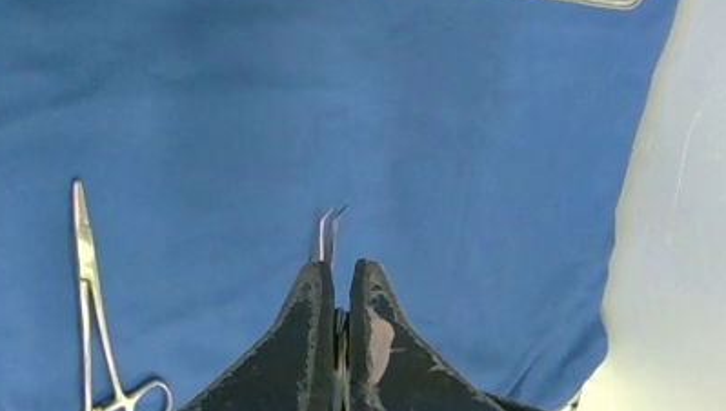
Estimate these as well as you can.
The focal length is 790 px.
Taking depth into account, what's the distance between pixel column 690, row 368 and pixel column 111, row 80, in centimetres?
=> approx. 62.8 centimetres
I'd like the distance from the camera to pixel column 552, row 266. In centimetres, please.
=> approx. 65.2 centimetres
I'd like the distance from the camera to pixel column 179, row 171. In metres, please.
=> approx. 0.341 metres
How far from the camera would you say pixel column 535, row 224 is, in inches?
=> approx. 23.7 inches
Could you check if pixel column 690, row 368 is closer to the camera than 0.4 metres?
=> no
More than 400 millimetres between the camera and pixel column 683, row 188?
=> yes
